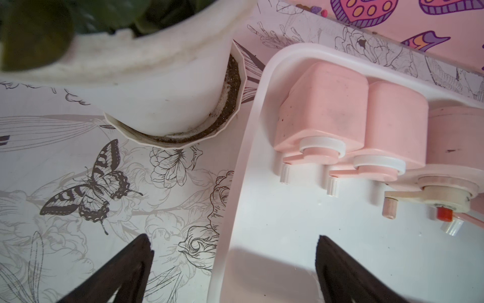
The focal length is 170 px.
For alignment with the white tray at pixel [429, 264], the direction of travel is right.
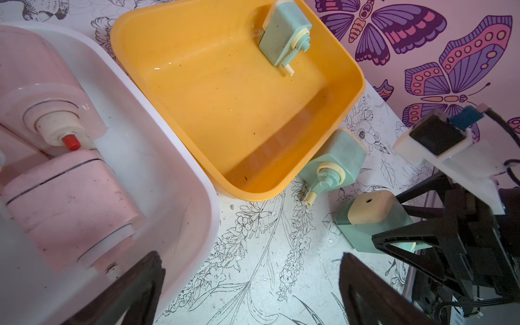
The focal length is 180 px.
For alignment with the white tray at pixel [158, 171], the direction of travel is left.
